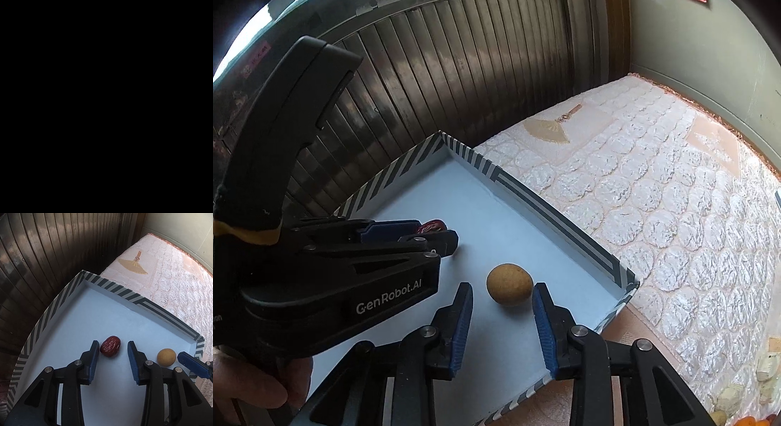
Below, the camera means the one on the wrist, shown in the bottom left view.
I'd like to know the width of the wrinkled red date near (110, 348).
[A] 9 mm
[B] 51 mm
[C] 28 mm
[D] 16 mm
[C]
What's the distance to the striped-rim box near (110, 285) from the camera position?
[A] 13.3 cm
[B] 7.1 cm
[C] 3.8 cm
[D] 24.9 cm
[A]
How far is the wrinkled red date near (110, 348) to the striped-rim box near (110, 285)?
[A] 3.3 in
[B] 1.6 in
[A]
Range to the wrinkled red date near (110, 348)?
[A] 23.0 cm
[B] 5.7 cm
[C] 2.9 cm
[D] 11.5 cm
[D]
